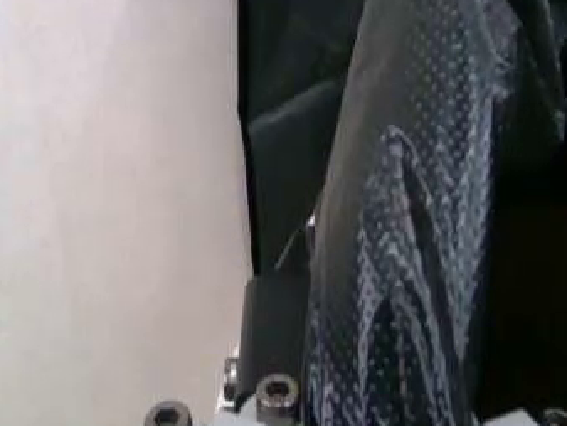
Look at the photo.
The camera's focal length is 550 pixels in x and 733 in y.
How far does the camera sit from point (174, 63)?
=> 35.3 cm
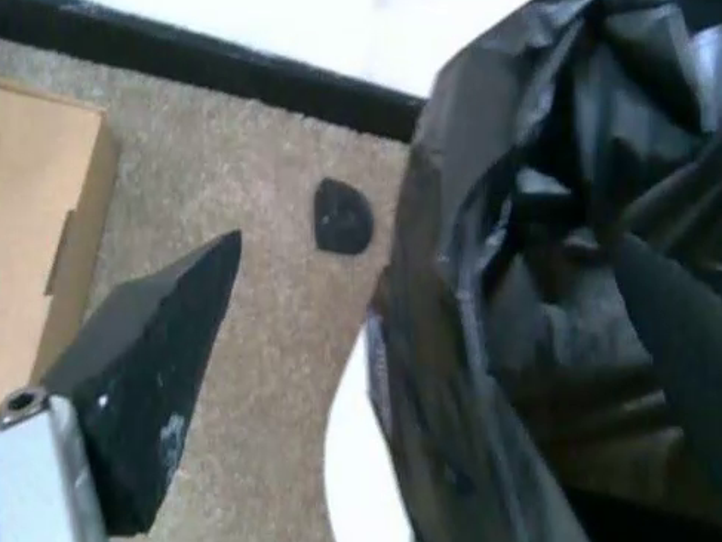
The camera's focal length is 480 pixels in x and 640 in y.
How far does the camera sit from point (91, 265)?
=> 38.5 cm
